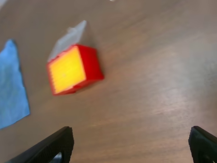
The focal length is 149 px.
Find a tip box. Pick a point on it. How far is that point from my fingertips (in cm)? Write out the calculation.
Where the fingertips would meet: at (131, 128), depth ≈ 9.9 cm
Tip box: at (73, 69), depth ≈ 32.5 cm
Ahead = object depth − fingertip depth = 32.5 − 9.9 = 22.6 cm
Right of the fingertips ≈ -12.5 cm
Down from the fingertips ≈ -5.9 cm
Distance = √(ahead² + right² + down²) = √(22.6² + (-12.5)² + (-5.9)²) = 26.5 cm
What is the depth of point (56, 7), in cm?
44.0
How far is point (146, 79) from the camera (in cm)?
30.4
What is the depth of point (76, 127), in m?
0.414
